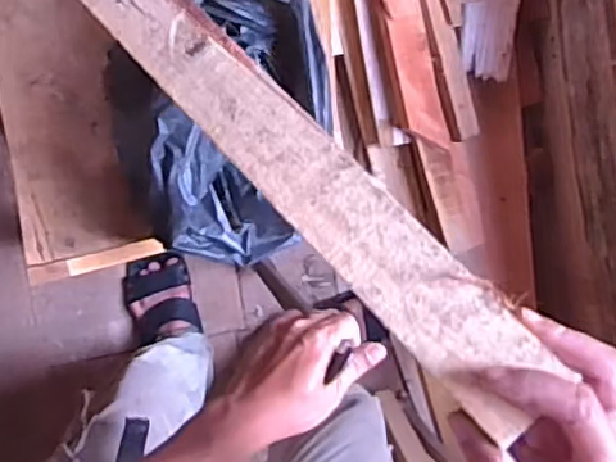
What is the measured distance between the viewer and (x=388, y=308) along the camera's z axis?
385mm

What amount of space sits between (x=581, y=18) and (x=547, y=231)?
1.268ft

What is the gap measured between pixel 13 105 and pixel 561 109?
970 mm

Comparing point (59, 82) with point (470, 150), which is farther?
point (470, 150)

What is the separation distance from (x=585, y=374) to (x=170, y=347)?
0.799 meters

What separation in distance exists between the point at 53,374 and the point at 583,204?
95.6 cm

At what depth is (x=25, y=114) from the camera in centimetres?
63.3

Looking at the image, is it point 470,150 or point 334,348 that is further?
point 470,150

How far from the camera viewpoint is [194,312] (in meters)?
1.302

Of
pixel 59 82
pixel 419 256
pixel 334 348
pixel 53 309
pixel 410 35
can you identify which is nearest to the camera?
pixel 419 256

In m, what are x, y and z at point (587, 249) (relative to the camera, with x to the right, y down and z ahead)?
(0.485, 0.031, 1.281)

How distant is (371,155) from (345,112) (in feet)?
0.301

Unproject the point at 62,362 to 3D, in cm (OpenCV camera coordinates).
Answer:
(-41.7, 22.1, 126.1)

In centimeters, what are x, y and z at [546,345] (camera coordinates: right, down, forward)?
(11.8, 5.6, 36.9)

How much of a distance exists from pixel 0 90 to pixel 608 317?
1018 millimetres

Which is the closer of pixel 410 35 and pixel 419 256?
pixel 419 256

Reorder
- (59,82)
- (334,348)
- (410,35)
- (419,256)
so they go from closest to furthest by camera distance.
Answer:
(419,256), (334,348), (59,82), (410,35)

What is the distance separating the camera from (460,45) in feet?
3.977

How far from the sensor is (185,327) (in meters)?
1.266

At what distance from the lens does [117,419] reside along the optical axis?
762mm

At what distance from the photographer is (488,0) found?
117.8cm

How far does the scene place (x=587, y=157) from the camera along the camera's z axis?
1226 millimetres

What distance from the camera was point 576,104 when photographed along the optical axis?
1235 mm
